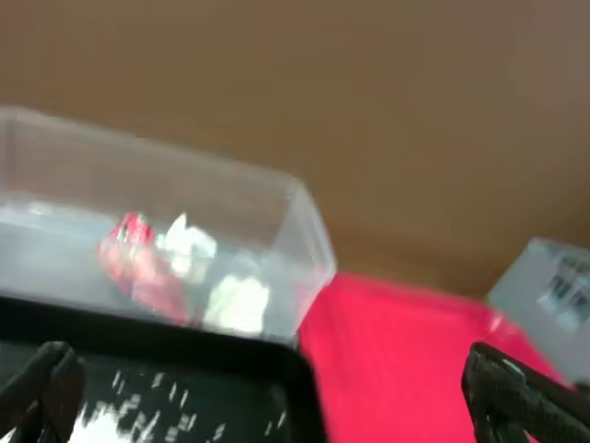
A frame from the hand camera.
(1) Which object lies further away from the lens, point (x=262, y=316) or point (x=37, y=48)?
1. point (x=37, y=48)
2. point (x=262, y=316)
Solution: 1
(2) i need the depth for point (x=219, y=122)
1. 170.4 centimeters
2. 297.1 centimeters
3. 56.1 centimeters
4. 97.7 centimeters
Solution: 3
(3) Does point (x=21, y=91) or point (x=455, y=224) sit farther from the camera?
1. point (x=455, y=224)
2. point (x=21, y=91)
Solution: 1
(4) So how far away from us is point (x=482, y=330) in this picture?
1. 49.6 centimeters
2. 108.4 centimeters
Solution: 1
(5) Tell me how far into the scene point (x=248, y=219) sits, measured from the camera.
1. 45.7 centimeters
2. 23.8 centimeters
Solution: 1
